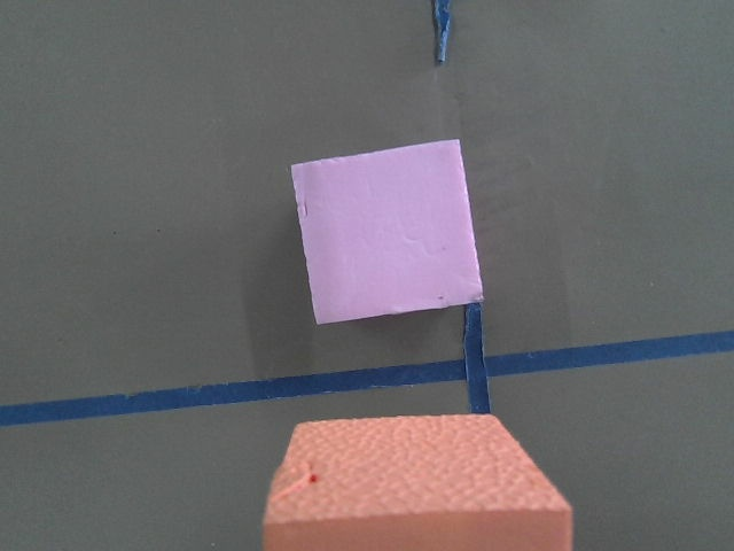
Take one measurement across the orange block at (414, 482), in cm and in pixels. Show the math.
Physical span ≈ 4.8 cm
Opposite edges: (272, 482), (551, 482)
Span in the image = 551 - 272 = 279 px
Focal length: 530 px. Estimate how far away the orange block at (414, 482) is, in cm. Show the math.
Depth = focal length * physical span / span in the image = 530 * 4.8 / 279 = 9.1 cm
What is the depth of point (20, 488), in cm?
25.8
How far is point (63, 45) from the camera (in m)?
0.255
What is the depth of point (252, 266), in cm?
25.5
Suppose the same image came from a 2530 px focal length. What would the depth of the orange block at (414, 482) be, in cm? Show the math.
Depth = focal length * physical span / span in the image = 2530 * 4.8 / 279 = 43.5 cm
